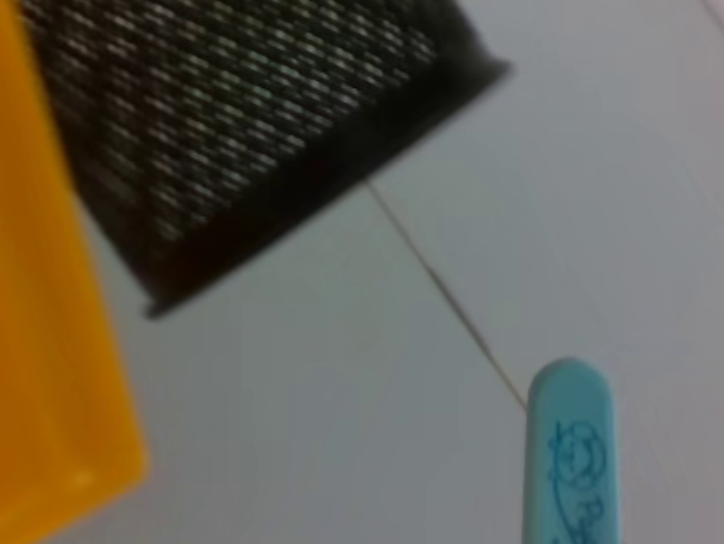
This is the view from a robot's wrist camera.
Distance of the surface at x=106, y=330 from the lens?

14.1 cm

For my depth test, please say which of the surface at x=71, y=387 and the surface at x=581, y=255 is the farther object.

the surface at x=581, y=255

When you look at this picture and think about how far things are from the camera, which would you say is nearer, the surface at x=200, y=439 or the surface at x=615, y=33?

the surface at x=200, y=439

